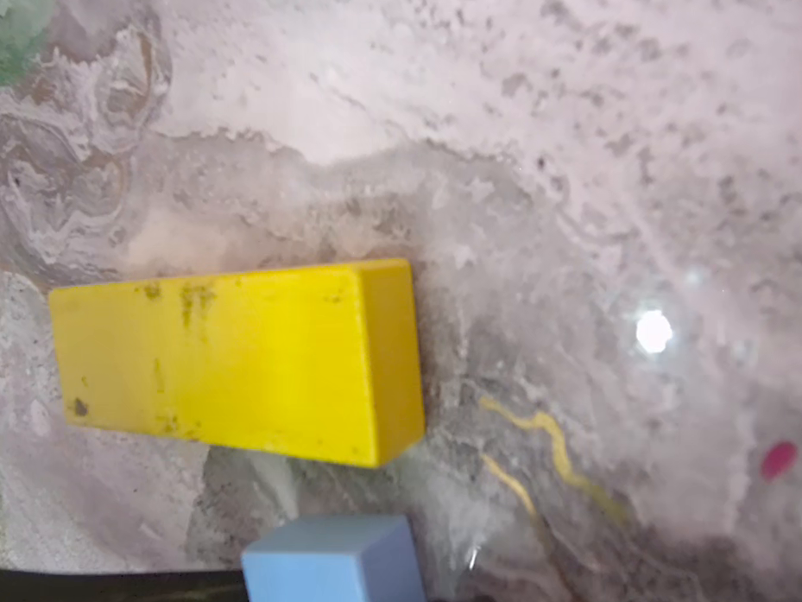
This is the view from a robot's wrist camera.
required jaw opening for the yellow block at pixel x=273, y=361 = 1.1 inches
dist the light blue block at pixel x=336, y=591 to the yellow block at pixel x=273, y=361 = 1.4 inches
